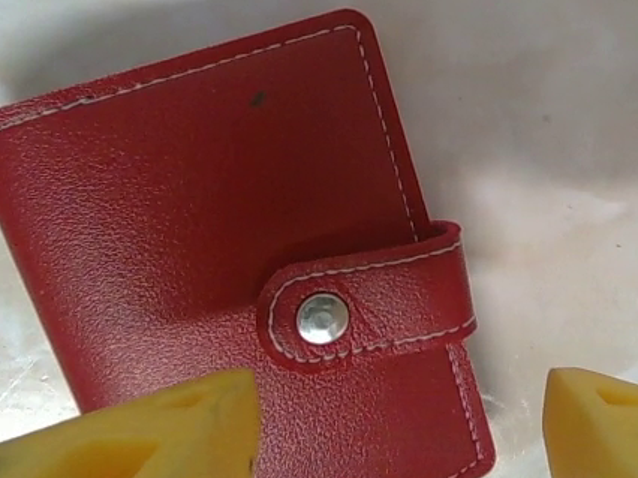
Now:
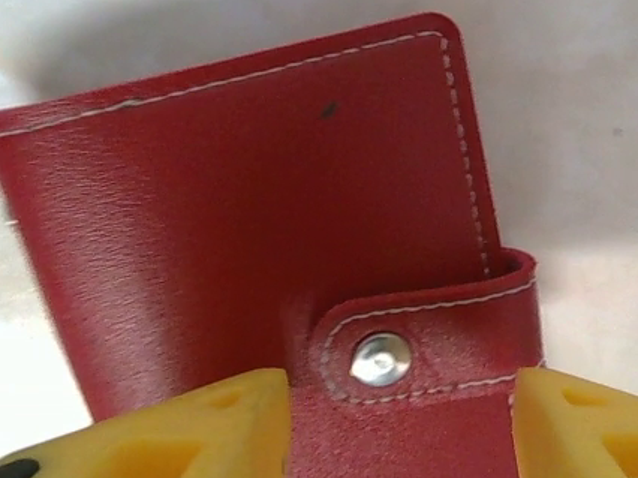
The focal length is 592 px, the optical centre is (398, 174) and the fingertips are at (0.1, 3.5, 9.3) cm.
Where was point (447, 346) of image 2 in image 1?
[381, 304]
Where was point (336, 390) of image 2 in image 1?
[283, 350]
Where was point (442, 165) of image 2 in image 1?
[366, 143]
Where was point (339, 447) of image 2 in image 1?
[291, 405]
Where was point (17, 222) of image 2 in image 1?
out of view
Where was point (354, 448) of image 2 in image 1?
[305, 405]
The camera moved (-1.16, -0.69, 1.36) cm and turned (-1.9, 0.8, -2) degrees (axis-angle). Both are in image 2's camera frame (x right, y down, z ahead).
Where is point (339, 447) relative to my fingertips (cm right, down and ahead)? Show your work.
Same point in image 1: (291, 405)
Lens distortion: small
Without the rotation = (291, 405) rotated by (1.9, -0.8, 2) degrees = (276, 379)
Parallax in y = 379 − 447 = -68 px
Pixels from centre = 379 − 174 = 205 px
Depth = (focal length × move down − pixels from centre × move ahead) ÷ parallax = (592 × (-0.69) − 205 × 1.36) ÷ (-68) = (-408.48 − 278.8) ÷ (-68) = -687.28 ÷ (-68) = 10.1 cm
Right of the camera = (x − centre x) × depth ÷ focal length = (339 − 398) × 10.1 ÷ 592 = -1.0 cm
Down from the camera = (y − centre y) × depth ÷ focal length = (447 − 174) × 10.1 ÷ 592 = 4.7 cm
Offset = (right, down, depth) − fingertips = (-1.0, 4.7, 10.1) − (0.1, 3.5, 9.3) = (-1.1, 1.2, 0.8) cm
Between the fingers? maybe
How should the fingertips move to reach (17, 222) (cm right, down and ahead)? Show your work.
Same point in image 1: out of view, so can't triangulate
Depth by eye ≈ 8.8 cm
Right of the camera = (x − centre x) × depth ÷ focal length = (17 − 398) × 8.8 ÷ 592 = -5.7 cm
Down from the camera = (y − centre y) × depth ÷ focal length = (222 − 174) × 8.8 ÷ 592 = 0.7 cm
Offset = (right, down, depth) − fingertips = (-5.7, 0.7, 8.8) − (0.1, 3.5, 9.3) = (-5.8, -2.8, -0.5) cm
Between the fingers? no
